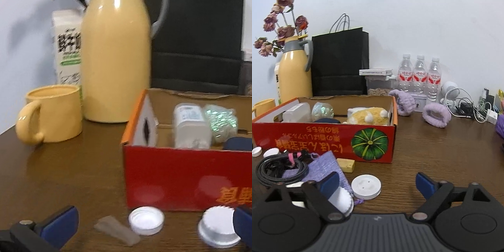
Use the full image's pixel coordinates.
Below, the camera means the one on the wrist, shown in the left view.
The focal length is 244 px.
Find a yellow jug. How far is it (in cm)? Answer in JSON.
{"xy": [119, 54], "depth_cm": 40.3}
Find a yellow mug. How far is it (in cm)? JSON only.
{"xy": [50, 114], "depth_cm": 34.7}
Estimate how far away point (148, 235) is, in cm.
20.2
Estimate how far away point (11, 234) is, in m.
0.081
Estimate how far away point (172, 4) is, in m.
0.488
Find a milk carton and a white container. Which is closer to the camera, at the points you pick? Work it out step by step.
Milk carton: pixel (68, 47), depth ≈ 48.6 cm
White container: pixel (189, 126), depth ≈ 28.0 cm
Depths: 28.0 < 48.6
Answer: white container
